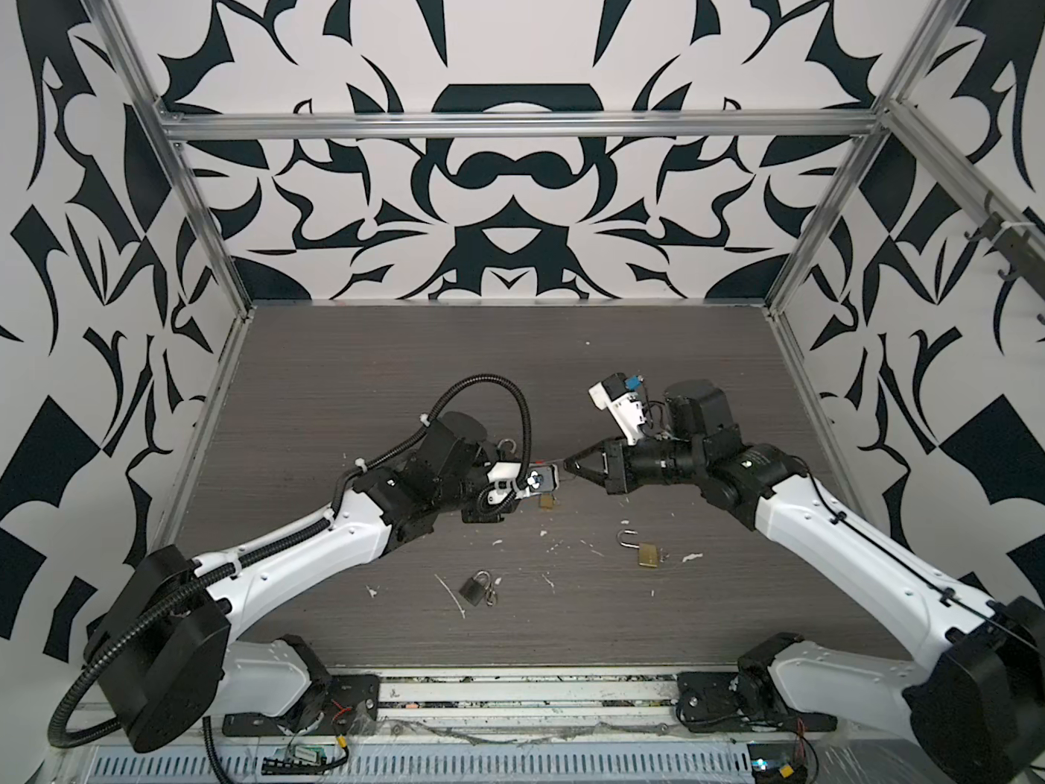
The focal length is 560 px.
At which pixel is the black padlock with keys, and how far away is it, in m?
(479, 589), 0.850 m
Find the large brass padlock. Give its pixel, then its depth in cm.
(648, 554), 88.2 cm
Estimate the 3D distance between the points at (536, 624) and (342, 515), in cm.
42.2
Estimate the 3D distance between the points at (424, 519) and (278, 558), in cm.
17.0
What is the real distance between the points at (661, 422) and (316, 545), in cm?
42.2
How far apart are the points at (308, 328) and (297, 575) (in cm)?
84.9
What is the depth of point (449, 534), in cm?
91.3
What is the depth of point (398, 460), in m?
0.651
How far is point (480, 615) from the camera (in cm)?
83.5
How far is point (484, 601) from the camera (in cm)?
84.6
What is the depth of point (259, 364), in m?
1.204
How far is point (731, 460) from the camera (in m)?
0.601
